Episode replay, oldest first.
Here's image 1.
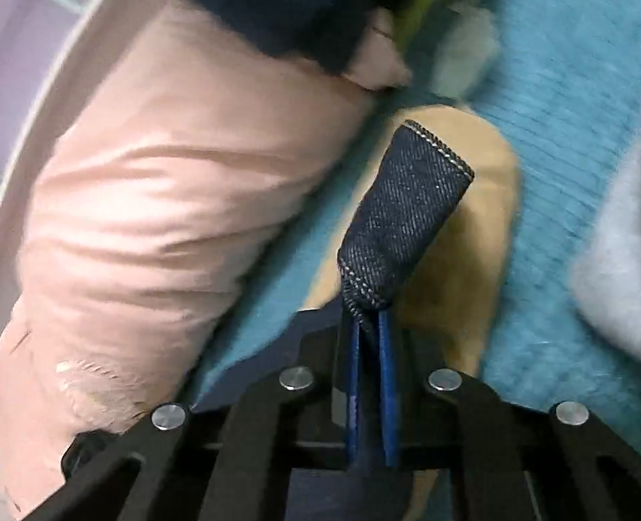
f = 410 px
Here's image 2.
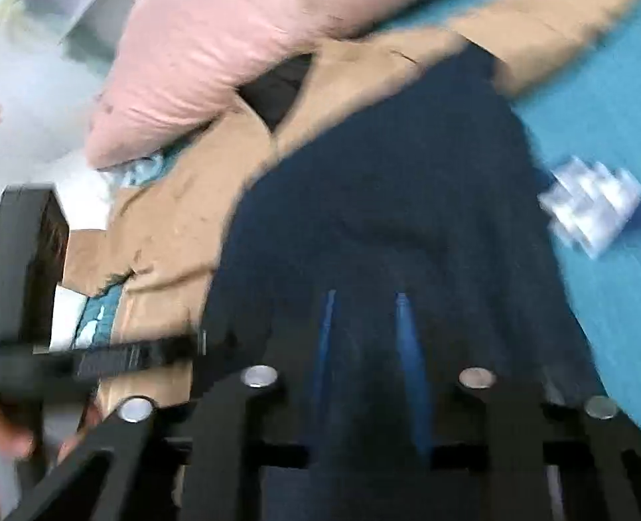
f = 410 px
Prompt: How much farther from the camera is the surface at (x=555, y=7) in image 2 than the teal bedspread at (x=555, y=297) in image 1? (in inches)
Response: 3.9 inches

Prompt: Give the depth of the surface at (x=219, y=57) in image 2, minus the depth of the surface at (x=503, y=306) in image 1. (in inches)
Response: 14.1 inches

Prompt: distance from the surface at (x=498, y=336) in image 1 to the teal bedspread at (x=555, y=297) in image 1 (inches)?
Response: 1.4 inches

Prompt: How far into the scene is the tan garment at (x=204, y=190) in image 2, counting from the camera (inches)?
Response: 21.8 inches

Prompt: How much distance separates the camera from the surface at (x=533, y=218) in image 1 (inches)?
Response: 7.7 inches

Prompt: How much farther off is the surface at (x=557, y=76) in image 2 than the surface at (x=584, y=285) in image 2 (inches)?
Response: 2.9 inches

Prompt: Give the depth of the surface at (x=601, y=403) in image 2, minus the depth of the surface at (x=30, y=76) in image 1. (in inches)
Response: -25.5 inches

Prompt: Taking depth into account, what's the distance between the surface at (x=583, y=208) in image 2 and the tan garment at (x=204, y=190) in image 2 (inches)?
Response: 18.5 inches

